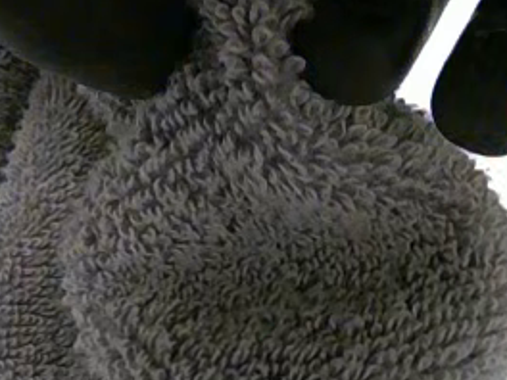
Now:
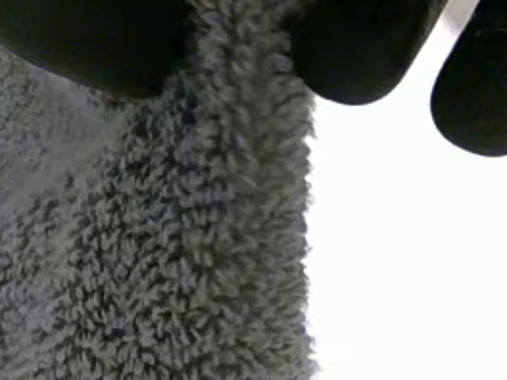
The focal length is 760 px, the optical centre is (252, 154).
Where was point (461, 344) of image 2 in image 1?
out of view
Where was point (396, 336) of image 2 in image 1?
out of view
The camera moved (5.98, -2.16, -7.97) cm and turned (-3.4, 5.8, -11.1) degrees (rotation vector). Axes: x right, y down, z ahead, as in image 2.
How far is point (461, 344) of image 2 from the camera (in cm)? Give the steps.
In image 1: out of view, so can't triangulate
Depth ≈ 46.3 cm
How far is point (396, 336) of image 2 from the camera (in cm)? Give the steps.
In image 1: out of view, so can't triangulate
Depth ≈ 44.3 cm
